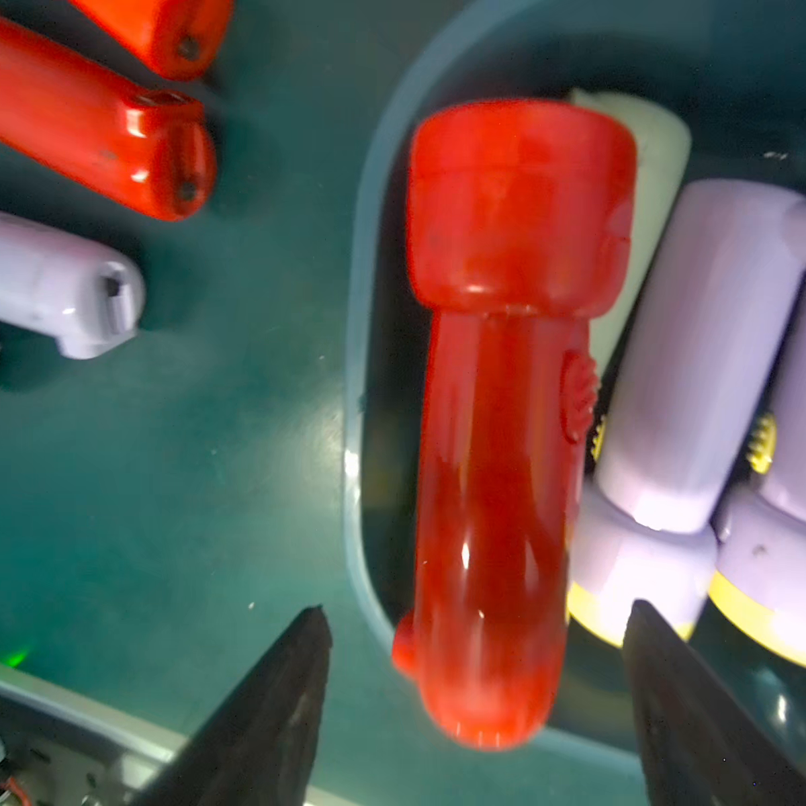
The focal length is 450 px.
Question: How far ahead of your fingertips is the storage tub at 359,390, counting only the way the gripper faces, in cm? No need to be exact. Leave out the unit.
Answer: 3

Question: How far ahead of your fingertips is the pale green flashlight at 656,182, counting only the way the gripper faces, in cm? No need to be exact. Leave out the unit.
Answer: 6

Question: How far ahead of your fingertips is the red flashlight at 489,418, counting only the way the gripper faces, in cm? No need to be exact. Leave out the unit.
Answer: 1

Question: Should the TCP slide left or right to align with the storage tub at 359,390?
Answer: left

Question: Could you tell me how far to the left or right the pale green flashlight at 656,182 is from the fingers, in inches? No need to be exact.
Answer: right: 2

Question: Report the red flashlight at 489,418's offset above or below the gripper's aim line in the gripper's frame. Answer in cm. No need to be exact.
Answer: up: 5

